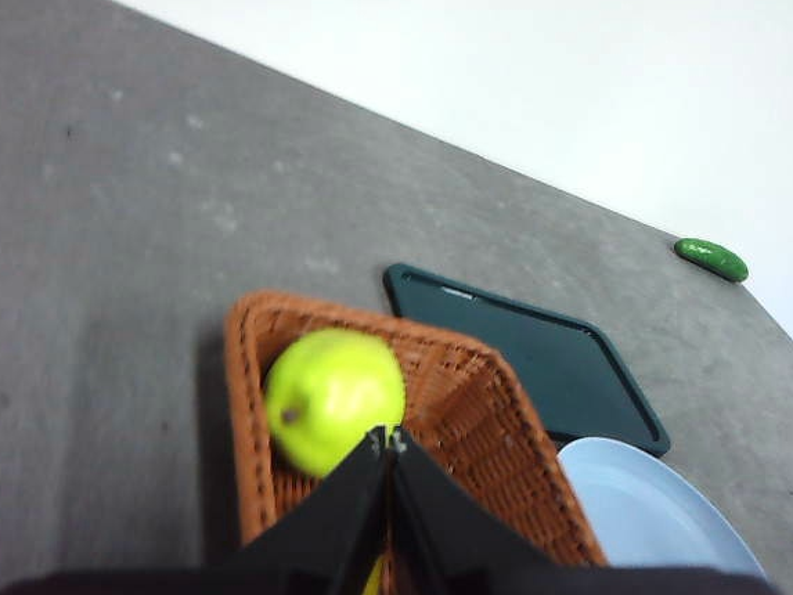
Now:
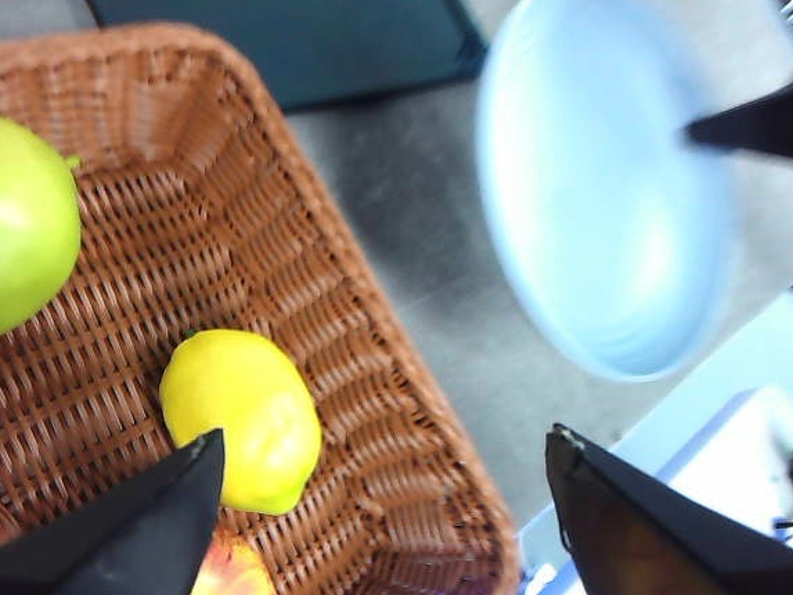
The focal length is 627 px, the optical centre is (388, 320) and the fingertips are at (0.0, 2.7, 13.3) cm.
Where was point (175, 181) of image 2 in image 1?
[435, 441]
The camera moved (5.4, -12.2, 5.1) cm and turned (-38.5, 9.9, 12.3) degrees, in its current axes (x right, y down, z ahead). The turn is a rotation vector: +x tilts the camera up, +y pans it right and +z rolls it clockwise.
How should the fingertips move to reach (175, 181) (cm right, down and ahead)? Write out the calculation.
Match in image 1: (435, 441)
Lens distortion: small
Without the rotation = (435, 441) rotated by (38.5, -9.9, -12.3) degrees = (299, -7)
Disparity in y = -7 − 181 = -188 px
Pixels from centre = -7 − 320 = -327 px
Depth = (focal length × move down − pixels from centre × move ahead) ÷ disparity = (627 × (-12.2) − (-327) × 5.1) ÷ (-188) = (-7649.4 − (-1667.7)) ÷ (-188) = -5981.7 ÷ (-188) = 31.8 cm
Right of the camera = (x − centre x) × depth ÷ focal length = (175 − 388) × 31.8 ÷ 627 = -10.8 cm
Down from the camera = (y − centre y) × depth ÷ focal length = (181 − 320) × 31.8 ÷ 627 = -7.0 cm
From the fingertips = (right, down, depth) − fingertips = (-10.8, -7.0, 31.8) − (0.0, 2.7, 13.3) = (-10.8, -9.7, 18.5) cm
Between the fingers? no
